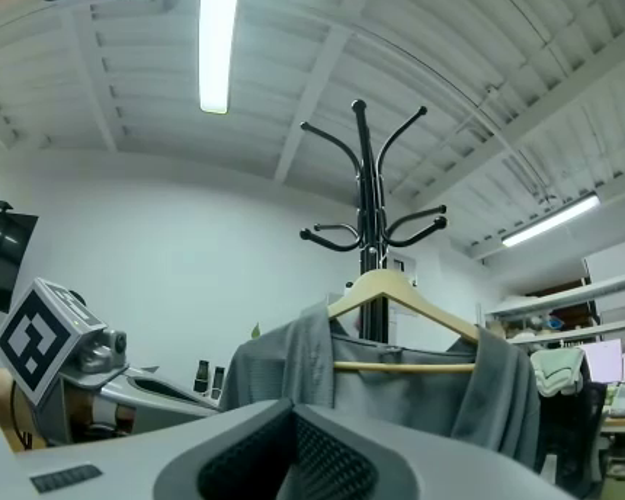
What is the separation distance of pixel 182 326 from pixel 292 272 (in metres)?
0.967

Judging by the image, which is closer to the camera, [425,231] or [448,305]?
[425,231]

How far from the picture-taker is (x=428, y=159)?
1.902 meters

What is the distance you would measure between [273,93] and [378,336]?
182.9 centimetres

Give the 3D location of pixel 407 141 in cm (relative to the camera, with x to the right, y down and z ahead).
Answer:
(81.5, -94.5, 180.9)

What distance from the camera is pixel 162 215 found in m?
1.626

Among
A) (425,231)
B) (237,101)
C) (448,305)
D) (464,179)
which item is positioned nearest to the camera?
(425,231)

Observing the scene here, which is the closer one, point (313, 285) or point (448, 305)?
point (313, 285)

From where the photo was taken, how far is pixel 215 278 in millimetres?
1579

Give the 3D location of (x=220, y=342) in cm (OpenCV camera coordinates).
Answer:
(-66.4, 65.0, 139.2)

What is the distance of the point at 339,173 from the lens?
2.241m

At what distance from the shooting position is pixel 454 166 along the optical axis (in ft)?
6.290

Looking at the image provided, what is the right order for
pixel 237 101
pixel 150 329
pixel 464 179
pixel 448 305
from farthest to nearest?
pixel 448 305 > pixel 464 179 > pixel 237 101 > pixel 150 329

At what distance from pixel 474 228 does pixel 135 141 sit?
408.9 centimetres

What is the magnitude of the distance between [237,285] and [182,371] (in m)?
0.760

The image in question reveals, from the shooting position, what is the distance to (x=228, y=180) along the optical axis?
1.984m

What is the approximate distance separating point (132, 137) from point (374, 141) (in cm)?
227.7

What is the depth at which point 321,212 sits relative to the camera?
2.196 metres

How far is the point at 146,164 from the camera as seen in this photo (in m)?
1.760

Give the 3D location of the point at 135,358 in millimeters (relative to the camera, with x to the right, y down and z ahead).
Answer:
(-1243, 714, 1128)

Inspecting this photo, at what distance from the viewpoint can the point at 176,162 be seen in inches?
74.05

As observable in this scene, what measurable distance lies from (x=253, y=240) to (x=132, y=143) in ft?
5.490

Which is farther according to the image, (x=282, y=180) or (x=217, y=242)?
(x=282, y=180)
